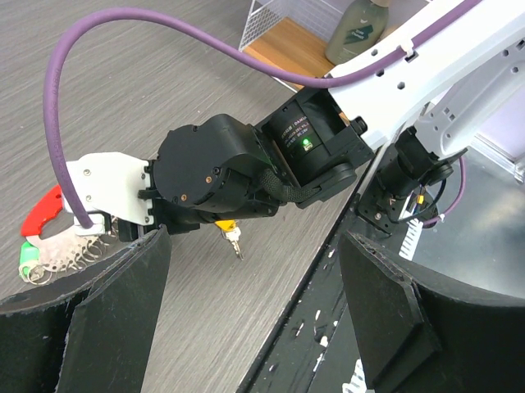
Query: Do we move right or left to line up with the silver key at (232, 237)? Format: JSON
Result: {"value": "left"}
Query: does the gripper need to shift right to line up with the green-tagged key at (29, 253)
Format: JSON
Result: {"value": false}
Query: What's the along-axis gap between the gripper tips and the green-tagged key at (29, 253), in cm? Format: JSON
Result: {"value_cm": 10.6}
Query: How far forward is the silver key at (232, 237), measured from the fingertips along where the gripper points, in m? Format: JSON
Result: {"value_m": 0.163}
